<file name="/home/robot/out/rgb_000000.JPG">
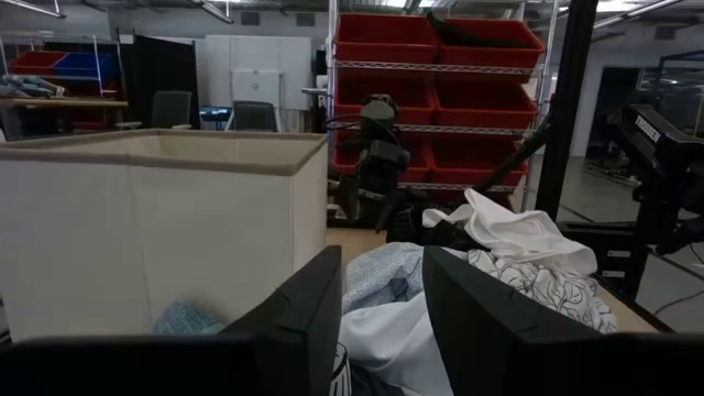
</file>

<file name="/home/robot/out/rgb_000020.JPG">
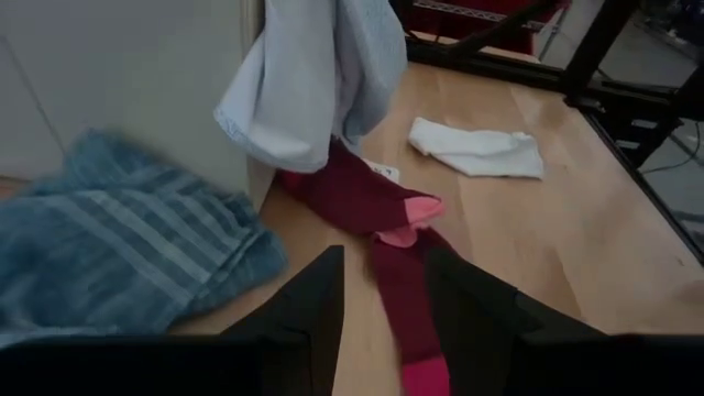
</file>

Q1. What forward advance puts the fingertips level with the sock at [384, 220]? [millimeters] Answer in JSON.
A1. {"value_mm": 179}

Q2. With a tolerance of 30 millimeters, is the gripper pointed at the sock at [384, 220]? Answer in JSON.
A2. {"value": false}

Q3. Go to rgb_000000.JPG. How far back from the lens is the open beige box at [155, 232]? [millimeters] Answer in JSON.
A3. {"value_mm": 303}

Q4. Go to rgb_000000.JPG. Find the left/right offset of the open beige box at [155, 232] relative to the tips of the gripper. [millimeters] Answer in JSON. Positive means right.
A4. {"right_mm": -181}

